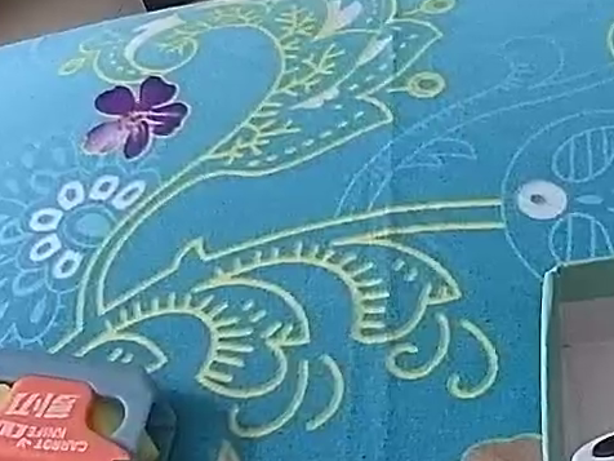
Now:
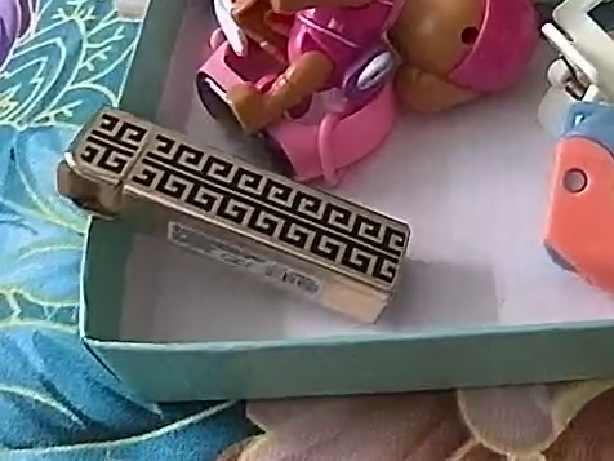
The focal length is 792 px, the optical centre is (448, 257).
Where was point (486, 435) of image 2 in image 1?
out of view
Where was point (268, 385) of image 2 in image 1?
out of view
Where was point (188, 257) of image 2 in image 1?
out of view
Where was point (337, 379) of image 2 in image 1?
out of view
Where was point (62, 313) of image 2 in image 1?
out of view
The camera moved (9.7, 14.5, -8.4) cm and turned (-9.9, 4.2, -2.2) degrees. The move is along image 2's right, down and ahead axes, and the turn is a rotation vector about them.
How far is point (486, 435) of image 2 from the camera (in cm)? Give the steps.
Match in image 1: out of view, so can't triangulate
Depth by eye: about 17.1 cm
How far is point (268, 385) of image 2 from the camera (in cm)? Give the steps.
Match in image 1: out of view, so can't triangulate
Depth by eye: about 16.8 cm
